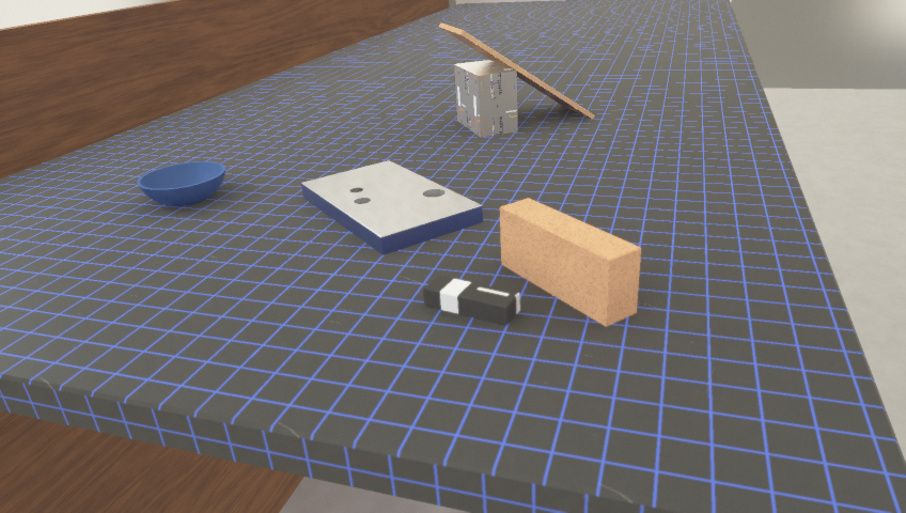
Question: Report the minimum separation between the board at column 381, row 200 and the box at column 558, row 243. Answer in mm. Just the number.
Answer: 70

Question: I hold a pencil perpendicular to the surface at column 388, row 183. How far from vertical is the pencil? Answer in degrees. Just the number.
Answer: 0

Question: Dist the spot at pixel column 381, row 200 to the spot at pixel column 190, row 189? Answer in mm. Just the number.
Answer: 179

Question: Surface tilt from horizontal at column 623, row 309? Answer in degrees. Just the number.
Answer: 90

